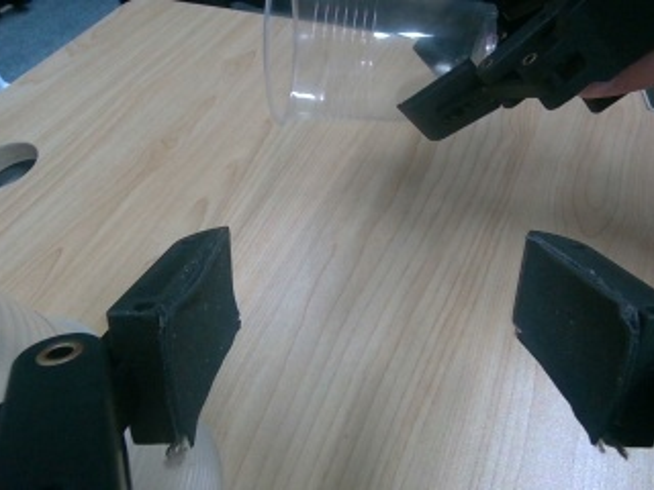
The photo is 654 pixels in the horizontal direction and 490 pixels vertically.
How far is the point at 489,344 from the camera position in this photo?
212mm

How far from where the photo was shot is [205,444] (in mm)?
187

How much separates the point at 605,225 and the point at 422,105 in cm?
13.8

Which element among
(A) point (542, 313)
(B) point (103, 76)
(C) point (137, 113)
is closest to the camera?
(A) point (542, 313)

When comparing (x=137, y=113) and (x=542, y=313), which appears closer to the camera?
(x=542, y=313)

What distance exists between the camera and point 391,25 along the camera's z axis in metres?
0.19

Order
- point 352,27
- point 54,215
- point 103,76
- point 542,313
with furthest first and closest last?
point 103,76 → point 54,215 → point 352,27 → point 542,313

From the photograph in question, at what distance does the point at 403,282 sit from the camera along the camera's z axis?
238 mm

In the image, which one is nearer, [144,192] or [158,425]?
[158,425]

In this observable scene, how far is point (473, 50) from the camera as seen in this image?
193 millimetres

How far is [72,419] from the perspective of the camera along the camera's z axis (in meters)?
0.05

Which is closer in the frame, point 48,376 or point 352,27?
point 48,376

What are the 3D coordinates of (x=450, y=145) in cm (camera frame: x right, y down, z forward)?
(8.3, -6.7, 29.7)

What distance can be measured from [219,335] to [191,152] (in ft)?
0.83

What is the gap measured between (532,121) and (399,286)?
0.17 meters

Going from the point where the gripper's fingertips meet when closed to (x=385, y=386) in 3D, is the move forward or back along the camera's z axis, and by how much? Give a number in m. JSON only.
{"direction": "forward", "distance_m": 0.092}

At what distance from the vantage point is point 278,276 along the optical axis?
0.25m

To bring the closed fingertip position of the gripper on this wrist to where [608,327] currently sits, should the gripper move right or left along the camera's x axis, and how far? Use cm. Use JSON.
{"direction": "right", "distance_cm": 3.5}

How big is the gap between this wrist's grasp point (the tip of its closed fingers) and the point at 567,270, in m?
0.04

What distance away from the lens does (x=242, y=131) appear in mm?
327

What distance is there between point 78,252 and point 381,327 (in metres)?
0.19

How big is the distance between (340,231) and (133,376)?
0.650 ft

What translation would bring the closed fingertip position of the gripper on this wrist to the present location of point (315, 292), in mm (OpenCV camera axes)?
(-18, 18, 126)

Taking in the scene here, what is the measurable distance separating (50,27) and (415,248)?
2.09 m

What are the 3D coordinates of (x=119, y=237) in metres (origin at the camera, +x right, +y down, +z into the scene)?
(-0.128, -0.004, 0.276)

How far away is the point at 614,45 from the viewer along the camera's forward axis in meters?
0.14

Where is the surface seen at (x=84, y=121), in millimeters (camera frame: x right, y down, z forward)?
(-192, -98, 354)
